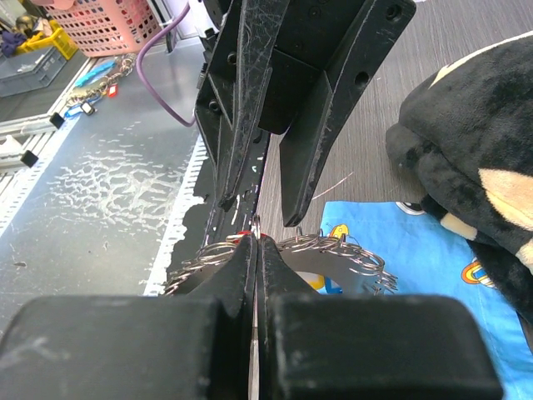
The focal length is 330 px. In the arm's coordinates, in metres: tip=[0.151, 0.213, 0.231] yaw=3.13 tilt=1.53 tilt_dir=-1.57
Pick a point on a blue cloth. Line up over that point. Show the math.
Blue cloth: at (431, 260)
Where the gripper would land: (313, 355)
Gap right in the image ≈ 0.134 m
Gap up in the image ≈ 0.084 m
Image right, in the arm's axes = (cos(yaw), sin(yaw)) = (cos(3.13), sin(3.13)) = (-1.000, 0.012)
Image up, in the arm's axes = (-sin(yaw), cos(yaw)) = (-0.012, -1.000)
Move = gap right × image right + gap up × image up = 0.134 × (-1.000, 0.012) + 0.084 × (-0.012, -1.000) = (-0.135, -0.082) m
New position = tip + move = (0.151, 0.213) + (-0.135, -0.082) = (0.016, 0.131) m
Length of the move = √((-0.135)² + (-0.082)²) = 0.158 m
Already lined up (within 0.02 m)? 0.158 ≥ 0.02, so no
